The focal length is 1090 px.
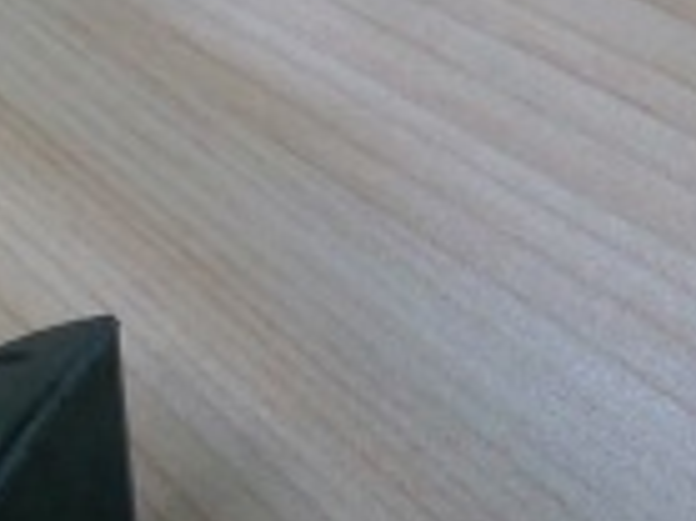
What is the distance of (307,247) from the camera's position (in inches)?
4.72

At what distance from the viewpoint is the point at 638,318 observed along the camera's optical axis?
11.3 centimetres

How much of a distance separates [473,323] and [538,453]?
0.052ft

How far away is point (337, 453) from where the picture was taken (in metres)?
0.107

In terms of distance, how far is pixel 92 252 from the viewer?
0.397 feet

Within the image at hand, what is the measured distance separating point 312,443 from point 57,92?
0.055 metres

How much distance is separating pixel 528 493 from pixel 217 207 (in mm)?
47

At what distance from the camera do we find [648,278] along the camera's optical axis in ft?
0.379

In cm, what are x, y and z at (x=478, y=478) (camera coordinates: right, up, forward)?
(1.3, -2.1, 10.5)

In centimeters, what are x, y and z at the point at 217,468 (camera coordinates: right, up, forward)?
(-1.2, -2.0, 10.7)

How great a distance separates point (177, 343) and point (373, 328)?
0.067 feet

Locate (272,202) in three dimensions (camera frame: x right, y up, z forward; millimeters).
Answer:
(-8, 6, 123)

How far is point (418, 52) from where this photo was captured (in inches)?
5.25

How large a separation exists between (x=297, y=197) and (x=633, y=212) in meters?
0.038

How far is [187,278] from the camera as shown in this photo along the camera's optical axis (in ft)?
0.389

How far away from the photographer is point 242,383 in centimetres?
11.2

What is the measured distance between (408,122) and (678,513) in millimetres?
54

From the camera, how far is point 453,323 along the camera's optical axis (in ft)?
0.374
